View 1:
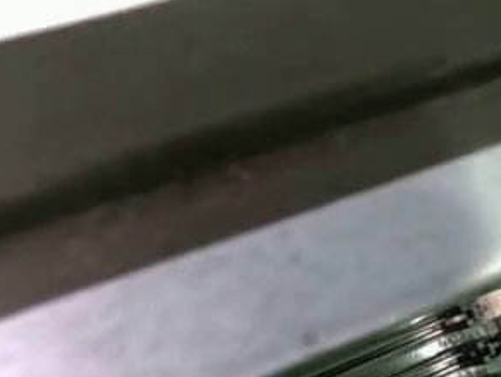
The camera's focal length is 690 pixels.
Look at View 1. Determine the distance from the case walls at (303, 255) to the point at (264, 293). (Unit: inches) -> About 0.1 inches.
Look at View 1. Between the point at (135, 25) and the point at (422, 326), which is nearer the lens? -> The point at (135, 25).
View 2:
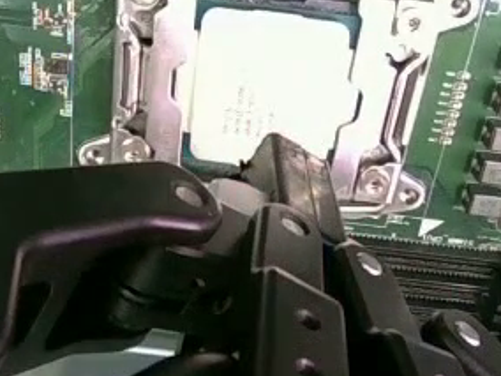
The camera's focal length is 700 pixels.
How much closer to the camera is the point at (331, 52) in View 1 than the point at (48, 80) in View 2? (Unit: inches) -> 6.5 inches.
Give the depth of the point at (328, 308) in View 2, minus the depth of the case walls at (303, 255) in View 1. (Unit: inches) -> 2.7 inches.
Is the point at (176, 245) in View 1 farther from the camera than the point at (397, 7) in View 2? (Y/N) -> N.
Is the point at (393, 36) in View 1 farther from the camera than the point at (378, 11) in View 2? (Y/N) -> N.
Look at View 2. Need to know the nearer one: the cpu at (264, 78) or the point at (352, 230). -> The cpu at (264, 78).
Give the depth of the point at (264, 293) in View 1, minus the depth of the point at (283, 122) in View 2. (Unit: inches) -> -6.4 inches.
